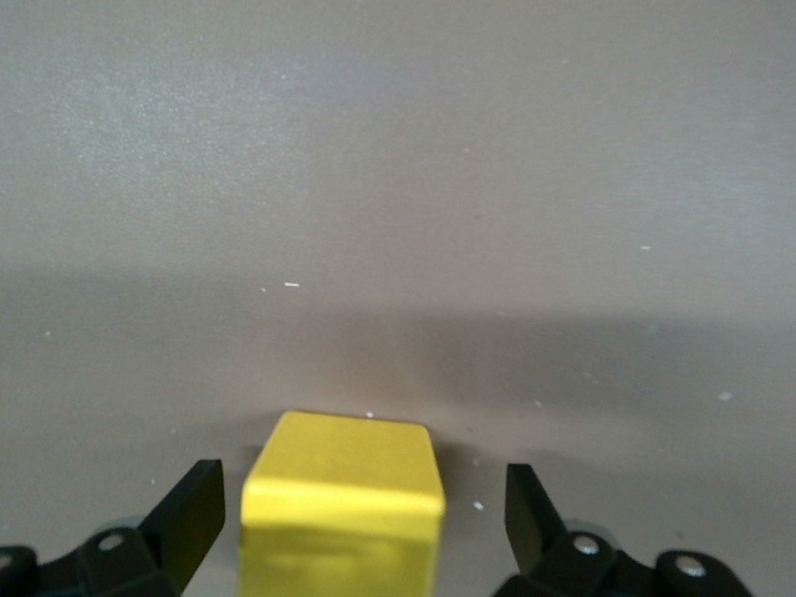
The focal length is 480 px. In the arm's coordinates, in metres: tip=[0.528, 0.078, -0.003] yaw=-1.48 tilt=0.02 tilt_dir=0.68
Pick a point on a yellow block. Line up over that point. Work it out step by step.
Yellow block: pixel (345, 498)
Where the gripper would land: (369, 475)
Offset right in the picture ≈ -0.003 m
Offset up in the picture ≈ 0.015 m, after correcting for the viewing angle (in raw pixels, the point is below the landing spot)
Picture right, in the arm's axes = (cos(yaw), sin(yaw)) = (cos(-1.48), sin(-1.48)) = (0.091, -0.996)
Picture up, in the arm's axes = (-sin(yaw), cos(yaw)) = (0.996, 0.091)
Move = offset right × picture right + offset up × picture up = -0.003 × (0.091, -0.996) + 0.015 × (0.996, 0.091) = (0.015, 0.004) m
Target = tip + move = (0.528, 0.078) + (0.015, 0.004) = (0.543, 0.082) m
Distance to move = √(0.015² + 0.004²) = 0.016 m
Lined up before the move (within 0.02 m)? 0.016 < 0.02, so yes
